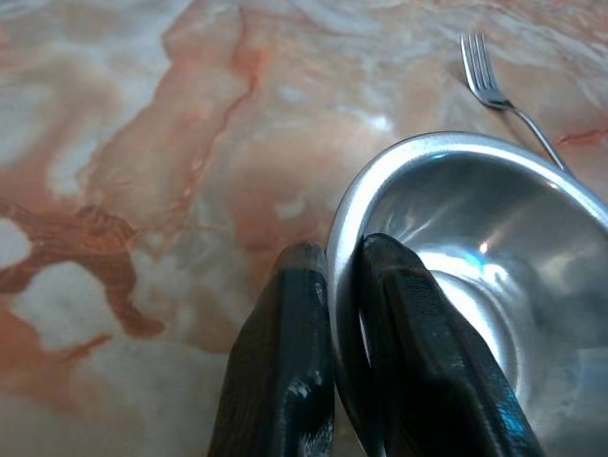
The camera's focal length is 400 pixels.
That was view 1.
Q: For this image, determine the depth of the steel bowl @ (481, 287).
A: Approximately 5.7 inches.
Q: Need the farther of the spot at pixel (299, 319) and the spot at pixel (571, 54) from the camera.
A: It's the spot at pixel (571, 54).
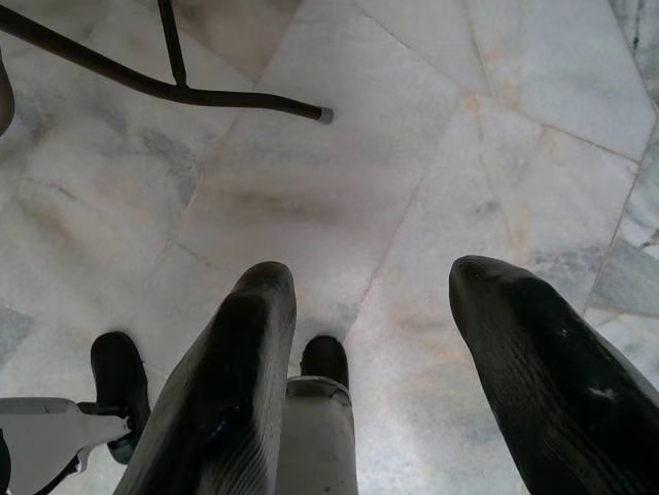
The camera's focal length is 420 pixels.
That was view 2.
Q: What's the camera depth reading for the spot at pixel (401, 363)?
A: About 25.1 inches.
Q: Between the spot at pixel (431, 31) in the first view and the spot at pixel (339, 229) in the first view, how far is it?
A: Looks like 9.2 inches.
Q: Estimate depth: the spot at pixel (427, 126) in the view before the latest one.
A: Estimated at 8.3 inches.
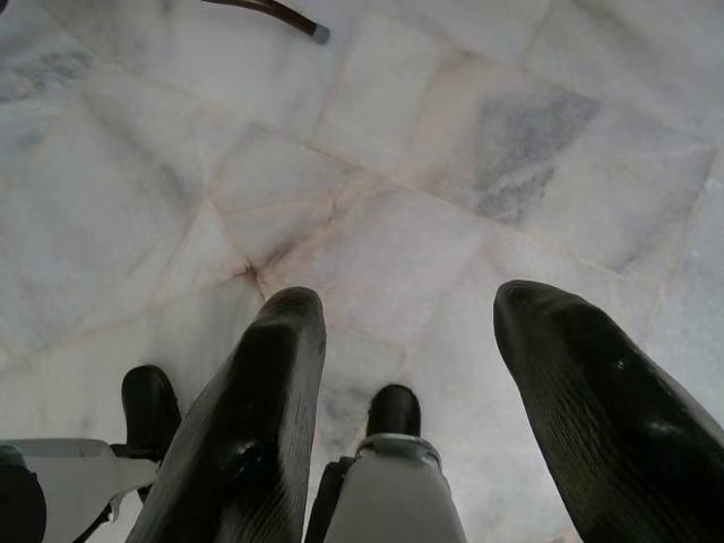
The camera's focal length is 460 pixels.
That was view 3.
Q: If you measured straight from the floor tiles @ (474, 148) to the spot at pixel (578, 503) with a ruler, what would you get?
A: Close to 27.1 inches.
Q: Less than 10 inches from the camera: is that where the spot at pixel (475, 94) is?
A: nope
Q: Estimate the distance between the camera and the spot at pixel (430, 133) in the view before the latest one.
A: That's 27.2 inches.
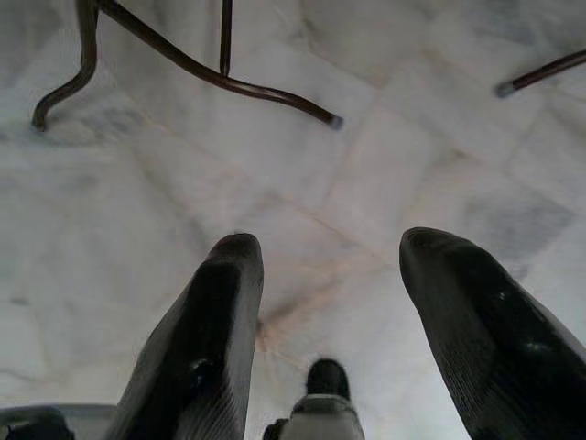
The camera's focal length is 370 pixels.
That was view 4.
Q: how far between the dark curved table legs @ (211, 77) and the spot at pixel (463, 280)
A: Approximately 24.8 inches.
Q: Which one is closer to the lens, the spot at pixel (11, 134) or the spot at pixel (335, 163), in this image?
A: The spot at pixel (335, 163) is closest.
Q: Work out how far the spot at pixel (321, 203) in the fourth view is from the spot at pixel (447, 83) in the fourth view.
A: approx 15.6 inches
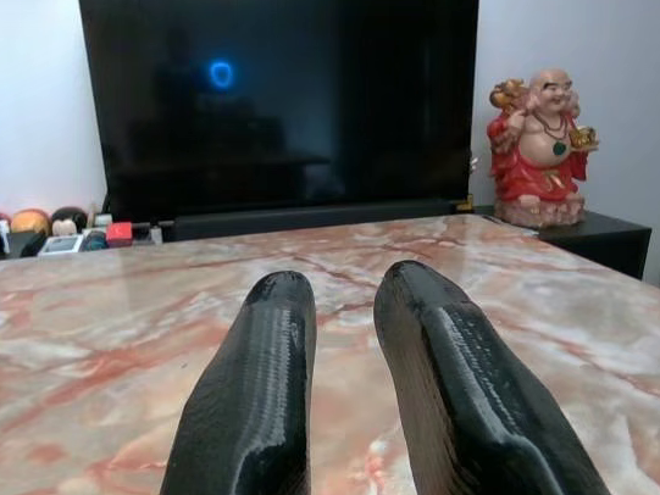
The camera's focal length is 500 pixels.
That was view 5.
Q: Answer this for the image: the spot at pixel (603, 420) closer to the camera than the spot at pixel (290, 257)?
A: yep
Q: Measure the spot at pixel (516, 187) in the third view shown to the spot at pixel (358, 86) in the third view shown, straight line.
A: Straight line: 11.8 inches.
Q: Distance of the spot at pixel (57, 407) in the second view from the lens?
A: I'd estimate 16.9 inches.
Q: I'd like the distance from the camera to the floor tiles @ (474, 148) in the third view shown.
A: Its depth is about 27.9 inches.
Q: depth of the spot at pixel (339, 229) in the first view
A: Estimated at 3.8 inches.
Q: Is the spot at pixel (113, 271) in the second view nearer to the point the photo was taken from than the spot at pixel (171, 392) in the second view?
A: nope
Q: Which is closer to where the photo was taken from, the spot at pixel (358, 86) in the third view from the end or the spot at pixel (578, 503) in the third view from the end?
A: The closer one is the spot at pixel (578, 503) in the third view from the end.
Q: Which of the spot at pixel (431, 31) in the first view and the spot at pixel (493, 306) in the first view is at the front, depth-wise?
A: The spot at pixel (493, 306) in the first view is in front.
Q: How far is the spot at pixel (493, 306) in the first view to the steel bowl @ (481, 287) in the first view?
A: Somewhere around 0.3 inches.
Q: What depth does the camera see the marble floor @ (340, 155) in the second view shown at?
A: Maybe 27.0 inches.
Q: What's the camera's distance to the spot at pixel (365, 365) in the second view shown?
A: Roughly 25.1 inches from the viewpoint.
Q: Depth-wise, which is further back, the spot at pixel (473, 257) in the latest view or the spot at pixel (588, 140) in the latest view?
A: The spot at pixel (588, 140) in the latest view, I'd say.
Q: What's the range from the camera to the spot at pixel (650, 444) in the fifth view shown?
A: Around 12.6 inches.
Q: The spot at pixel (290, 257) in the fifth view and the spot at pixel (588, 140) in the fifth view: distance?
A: Straight line: 44.4 inches.
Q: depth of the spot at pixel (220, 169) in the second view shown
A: Somewhere near 27.0 inches.
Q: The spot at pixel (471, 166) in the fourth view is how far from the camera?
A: Close to 27.6 inches.
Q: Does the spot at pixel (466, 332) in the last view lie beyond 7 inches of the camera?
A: nope
